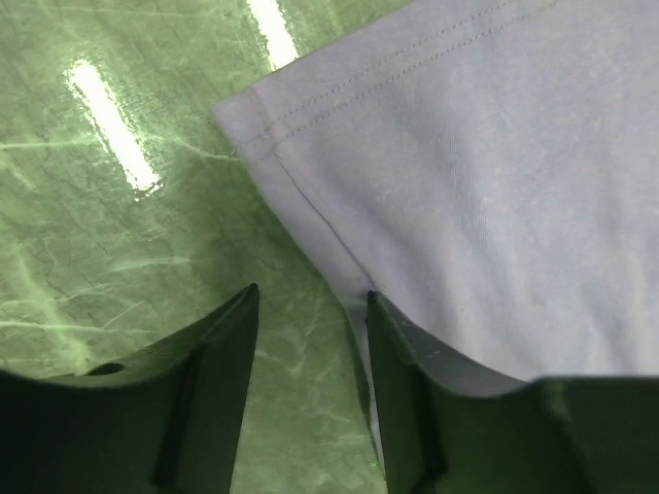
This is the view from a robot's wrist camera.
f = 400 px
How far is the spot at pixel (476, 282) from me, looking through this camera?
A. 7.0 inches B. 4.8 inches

A

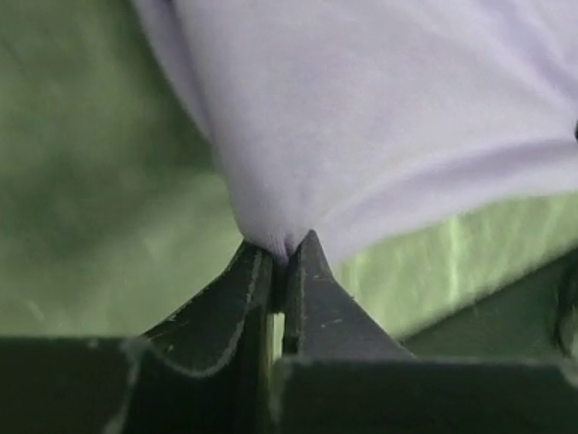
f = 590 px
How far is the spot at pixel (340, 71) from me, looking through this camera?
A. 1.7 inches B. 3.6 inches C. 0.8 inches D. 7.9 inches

D

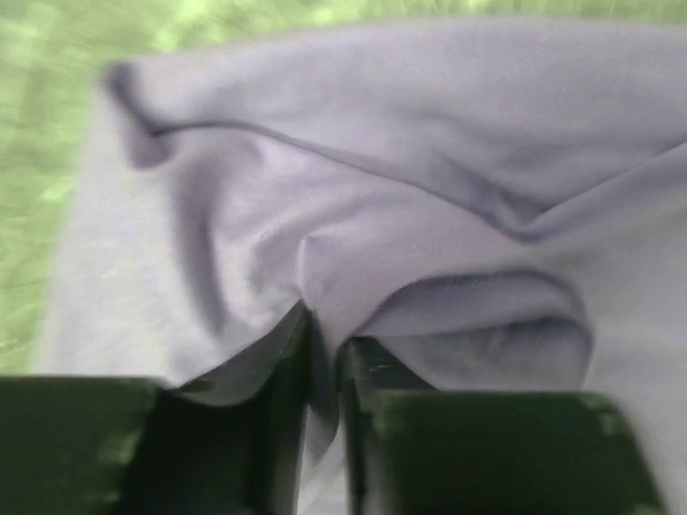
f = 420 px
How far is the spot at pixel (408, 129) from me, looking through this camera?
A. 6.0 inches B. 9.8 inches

A

